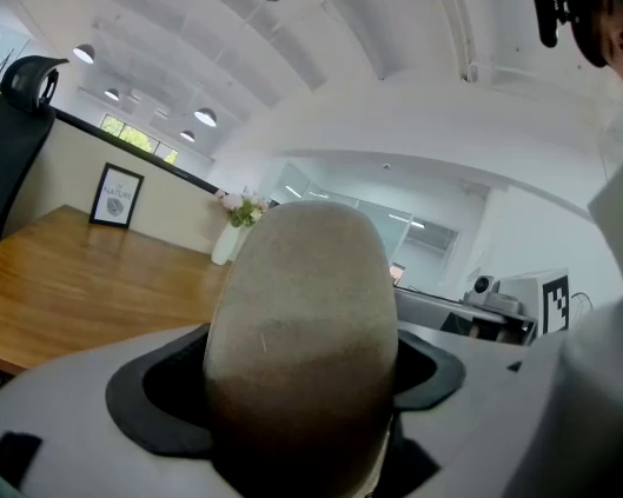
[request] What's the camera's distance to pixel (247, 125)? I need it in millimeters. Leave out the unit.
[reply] 4086
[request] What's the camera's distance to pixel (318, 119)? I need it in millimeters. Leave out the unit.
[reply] 2418
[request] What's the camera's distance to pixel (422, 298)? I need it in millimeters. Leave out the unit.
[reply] 121
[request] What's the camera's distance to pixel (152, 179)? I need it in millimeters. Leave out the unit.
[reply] 480
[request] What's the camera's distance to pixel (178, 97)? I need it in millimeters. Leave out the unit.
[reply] 3132
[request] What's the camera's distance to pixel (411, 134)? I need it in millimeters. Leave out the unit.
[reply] 1503
